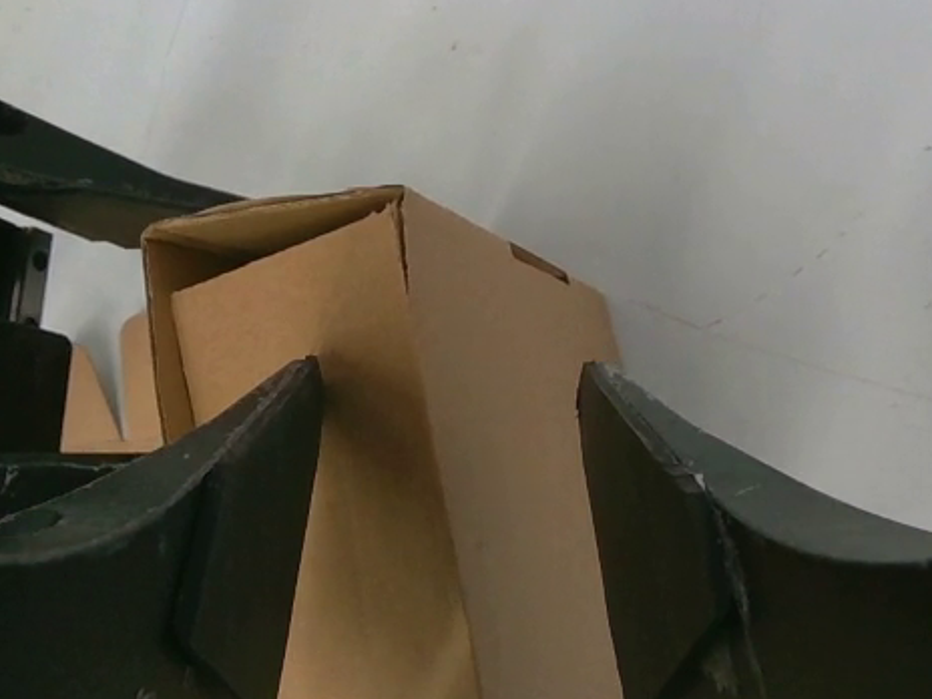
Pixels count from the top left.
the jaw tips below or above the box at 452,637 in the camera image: above
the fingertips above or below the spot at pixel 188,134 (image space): below
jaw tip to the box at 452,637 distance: 1.8 in
